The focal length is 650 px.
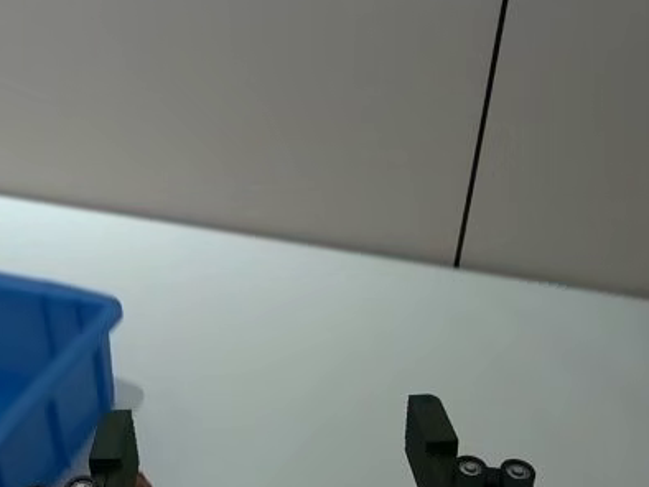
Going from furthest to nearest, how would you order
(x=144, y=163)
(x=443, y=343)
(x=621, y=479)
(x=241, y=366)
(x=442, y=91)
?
(x=144, y=163) > (x=442, y=91) > (x=443, y=343) > (x=241, y=366) > (x=621, y=479)

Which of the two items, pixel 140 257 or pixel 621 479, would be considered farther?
pixel 140 257

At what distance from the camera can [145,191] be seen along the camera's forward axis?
61.2cm

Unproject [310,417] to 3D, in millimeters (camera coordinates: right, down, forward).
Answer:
(-9, 108, 401)

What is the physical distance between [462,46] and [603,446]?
289 millimetres

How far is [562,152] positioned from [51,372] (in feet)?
1.300

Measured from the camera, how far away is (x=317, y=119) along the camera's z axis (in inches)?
21.47

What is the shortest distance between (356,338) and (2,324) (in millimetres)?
241

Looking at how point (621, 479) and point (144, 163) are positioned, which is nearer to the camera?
point (621, 479)

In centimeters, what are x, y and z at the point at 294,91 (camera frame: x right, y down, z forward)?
(-2.6, -12.6, 53.9)

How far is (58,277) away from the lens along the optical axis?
516mm

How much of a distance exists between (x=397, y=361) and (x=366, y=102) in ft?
0.686

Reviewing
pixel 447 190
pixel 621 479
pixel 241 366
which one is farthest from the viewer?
pixel 447 190

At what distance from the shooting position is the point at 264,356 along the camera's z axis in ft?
1.474

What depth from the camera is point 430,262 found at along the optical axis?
0.578 meters

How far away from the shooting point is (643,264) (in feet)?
1.757

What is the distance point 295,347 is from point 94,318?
149mm

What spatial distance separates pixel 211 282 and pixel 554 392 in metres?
0.266

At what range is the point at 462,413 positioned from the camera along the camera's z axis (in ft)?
1.355

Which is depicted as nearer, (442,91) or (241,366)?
(241,366)

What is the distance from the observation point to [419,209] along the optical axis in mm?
559

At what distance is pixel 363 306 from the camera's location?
20.08 inches

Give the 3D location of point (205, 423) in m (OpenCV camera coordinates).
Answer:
(-0.073, 0.110, 0.388)
